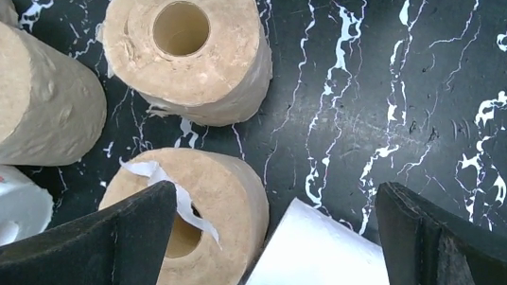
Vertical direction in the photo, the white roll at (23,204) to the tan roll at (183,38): up.
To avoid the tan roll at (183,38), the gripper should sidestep right.
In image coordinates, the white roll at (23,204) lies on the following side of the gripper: left.
